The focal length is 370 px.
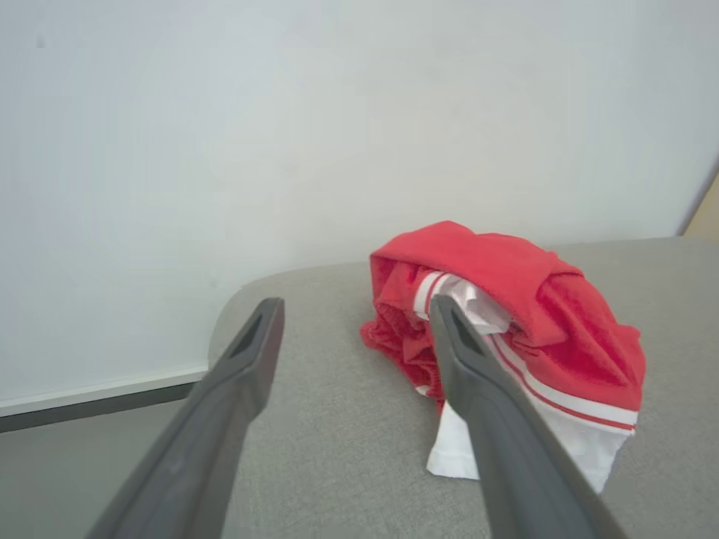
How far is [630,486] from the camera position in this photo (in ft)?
0.831

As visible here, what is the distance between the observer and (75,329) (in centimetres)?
54.8

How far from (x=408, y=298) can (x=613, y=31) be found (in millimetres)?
667

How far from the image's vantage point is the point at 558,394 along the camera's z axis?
22.5 cm

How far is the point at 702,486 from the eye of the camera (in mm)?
256

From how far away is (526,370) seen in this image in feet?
0.768

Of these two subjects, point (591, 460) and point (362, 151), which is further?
point (362, 151)

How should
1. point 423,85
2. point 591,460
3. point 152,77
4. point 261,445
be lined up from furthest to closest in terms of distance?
point 423,85 > point 152,77 > point 261,445 > point 591,460

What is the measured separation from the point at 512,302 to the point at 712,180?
1.050 metres

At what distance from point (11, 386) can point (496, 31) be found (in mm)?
918

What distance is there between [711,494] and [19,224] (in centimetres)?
75.4

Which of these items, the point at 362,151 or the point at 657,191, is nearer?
the point at 362,151

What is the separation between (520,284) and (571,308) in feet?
0.130

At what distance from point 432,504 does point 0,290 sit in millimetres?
600

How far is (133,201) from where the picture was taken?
0.487 metres

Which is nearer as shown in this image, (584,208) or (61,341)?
(61,341)

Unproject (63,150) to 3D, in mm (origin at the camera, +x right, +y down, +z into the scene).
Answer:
(-354, -142, 431)

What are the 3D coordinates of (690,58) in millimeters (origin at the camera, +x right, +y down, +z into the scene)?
(651, -418, 669)

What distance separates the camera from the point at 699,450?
0.914ft

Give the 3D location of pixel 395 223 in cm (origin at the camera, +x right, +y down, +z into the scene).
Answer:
(6.5, -8.2, 65.1)

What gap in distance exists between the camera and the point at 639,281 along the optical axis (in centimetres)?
48.5

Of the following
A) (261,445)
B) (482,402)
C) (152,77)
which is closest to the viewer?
(482,402)

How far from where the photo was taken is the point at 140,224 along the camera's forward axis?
50.5 cm
